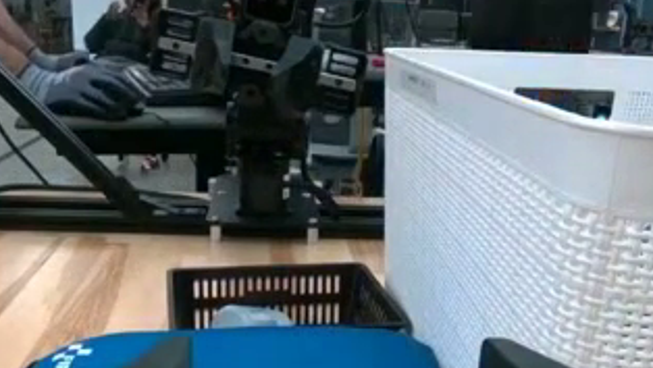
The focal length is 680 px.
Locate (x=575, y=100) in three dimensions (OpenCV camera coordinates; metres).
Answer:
(0.197, -0.065, 0.567)

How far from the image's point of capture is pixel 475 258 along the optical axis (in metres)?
0.310

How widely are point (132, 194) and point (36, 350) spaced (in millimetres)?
299

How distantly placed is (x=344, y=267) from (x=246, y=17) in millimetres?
231

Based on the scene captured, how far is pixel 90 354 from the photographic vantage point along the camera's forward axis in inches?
13.51

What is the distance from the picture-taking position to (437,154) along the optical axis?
1.226 ft

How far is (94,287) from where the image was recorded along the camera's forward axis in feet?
1.991

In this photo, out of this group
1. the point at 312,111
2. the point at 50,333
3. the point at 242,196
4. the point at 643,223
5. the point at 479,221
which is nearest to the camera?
the point at 643,223

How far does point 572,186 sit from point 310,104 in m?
0.392

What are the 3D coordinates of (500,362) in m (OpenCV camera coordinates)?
(0.025, 0.026, 0.098)

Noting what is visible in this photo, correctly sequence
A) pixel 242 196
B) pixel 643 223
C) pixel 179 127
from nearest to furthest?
pixel 643 223, pixel 242 196, pixel 179 127

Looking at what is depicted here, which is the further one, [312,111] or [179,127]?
[179,127]

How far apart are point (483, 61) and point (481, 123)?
274 millimetres

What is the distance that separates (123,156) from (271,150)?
485 millimetres

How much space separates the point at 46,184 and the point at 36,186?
0.013 meters

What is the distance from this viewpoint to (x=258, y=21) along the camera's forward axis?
59.2cm

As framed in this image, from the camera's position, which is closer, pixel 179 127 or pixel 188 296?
pixel 188 296

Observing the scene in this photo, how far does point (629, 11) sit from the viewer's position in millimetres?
5124

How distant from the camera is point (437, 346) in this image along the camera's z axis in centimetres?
37.9

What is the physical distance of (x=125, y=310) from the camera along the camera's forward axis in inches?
22.09

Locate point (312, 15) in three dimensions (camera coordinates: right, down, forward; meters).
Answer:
(-0.013, -0.143, 0.599)

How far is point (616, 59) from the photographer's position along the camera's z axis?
56.9 cm

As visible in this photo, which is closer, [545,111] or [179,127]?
[545,111]
